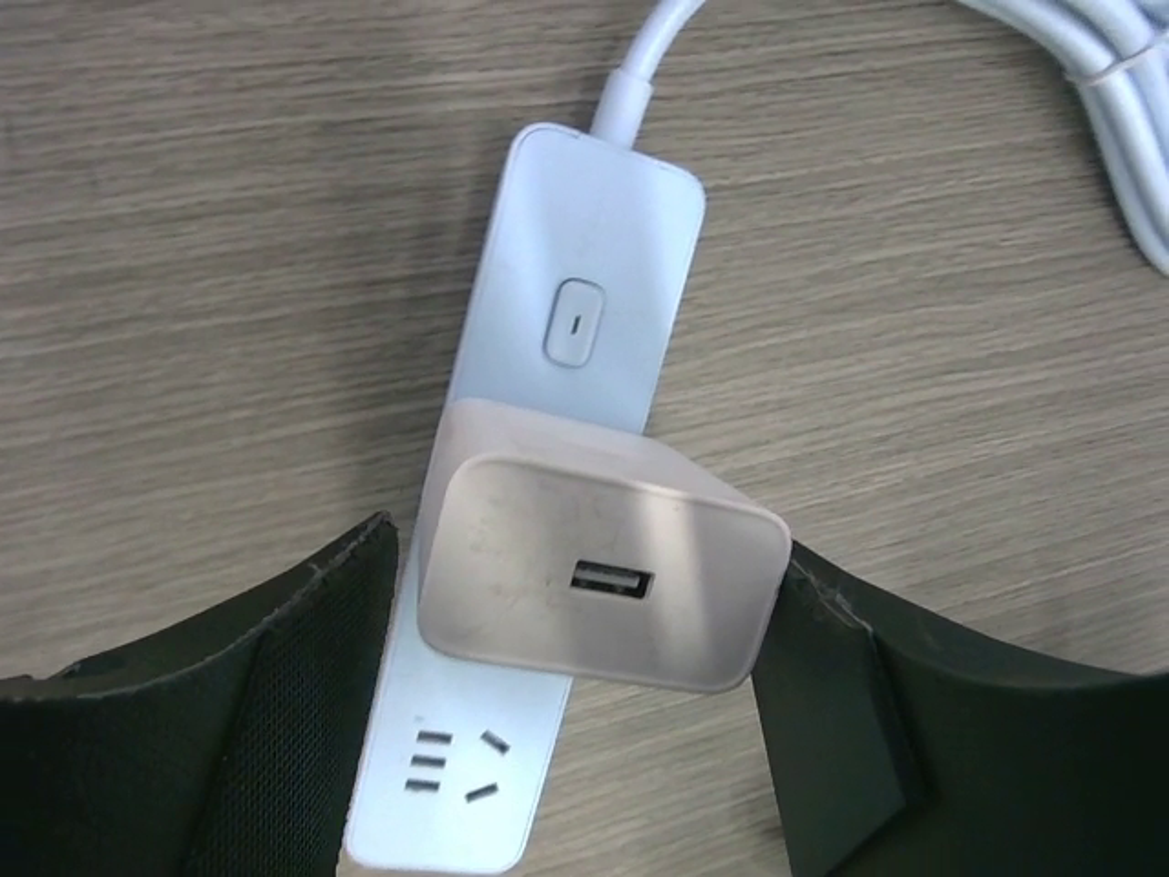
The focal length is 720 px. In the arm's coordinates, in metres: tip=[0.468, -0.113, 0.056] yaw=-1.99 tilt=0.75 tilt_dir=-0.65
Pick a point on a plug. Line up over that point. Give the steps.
Plug: at (587, 552)
Spot straight below the gripper: (570, 530)
Error right in the image ~ -0.006 m, ignoring height (the point only appears right of the landing spot because of the viewpoint)
Error up in the image ~ 0.008 m, ignoring height (the point only appears below the landing spot because of the viewpoint)
Image right, in the arm's axes = (cos(yaw), sin(yaw)) = (cos(-1.99), sin(-1.99)) = (-0.407, -0.913)
Image up, in the arm's axes = (-sin(yaw), cos(yaw)) = (0.913, -0.407)
Move = error right * image right + error up * image up = -0.006 * (-0.407, -0.913) + 0.008 * (0.913, -0.407) = (0.010, 0.002) m
New position = tip + move = (0.468, -0.113) + (0.010, 0.002) = (0.478, -0.111) m
Distance to move = sqrt(0.010**2 + 0.002**2) = 0.010 m
Lined up before moving (within 0.02 m)? 0.010 < 0.02, so yes
